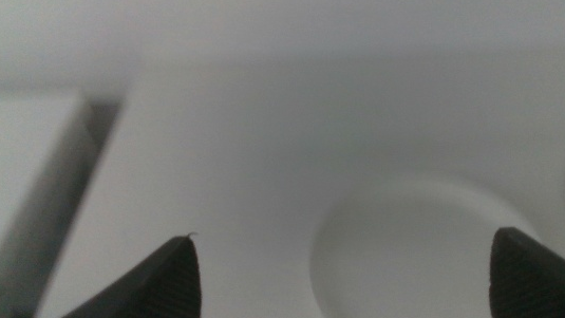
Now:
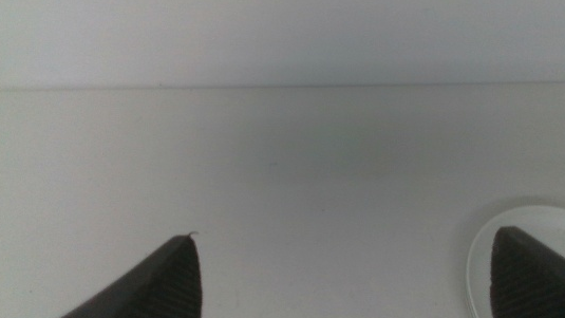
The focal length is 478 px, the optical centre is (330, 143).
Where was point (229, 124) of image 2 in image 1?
[338, 84]
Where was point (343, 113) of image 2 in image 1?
[445, 73]
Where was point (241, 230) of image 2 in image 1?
[355, 163]
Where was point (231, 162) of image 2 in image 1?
[342, 112]
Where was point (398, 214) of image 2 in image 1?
[509, 151]
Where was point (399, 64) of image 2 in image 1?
[499, 26]
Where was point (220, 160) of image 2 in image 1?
[332, 111]
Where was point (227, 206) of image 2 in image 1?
[341, 145]
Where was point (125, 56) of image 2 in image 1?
[249, 29]
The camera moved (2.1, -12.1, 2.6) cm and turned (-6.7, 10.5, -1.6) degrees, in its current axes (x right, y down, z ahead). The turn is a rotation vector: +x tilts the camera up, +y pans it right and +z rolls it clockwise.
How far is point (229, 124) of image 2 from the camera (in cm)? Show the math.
Same point in image 1: (338, 84)
Lens distortion: small
Corrected for the turn = (338, 84) rotated by (6.7, -10.5, 1.6) degrees = (251, 24)
Disparity in y = 24 - 124 = -100 px
Pixels from centre = 24 - 143 = -119 px
Depth = (focal length * move down - pixels from centre * move ahead) / disparity = (478 * (-12.1) - (-119) * 2.6) / (-100) = (-5783.8 - (-309.4)) / (-100) = -5474.4 / (-100) = 54.7 cm
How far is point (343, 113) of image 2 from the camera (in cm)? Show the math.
Same point in image 1: (445, 73)
Lens distortion: small
Corrected for the turn = (445, 73) rotated by (6.7, -10.5, 1.6) degrees = (359, 19)
Disparity in y = 19 - 113 = -94 px
Pixels from centre = 19 - 143 = -124 px
Depth = (focal length * move down - pixels from centre * move ahead) / disparity = (478 * (-12.1) - (-124) * 2.6) / (-94) = (-5783.8 - (-322.4)) / (-94) = -5461.4 / (-94) = 58.1 cm
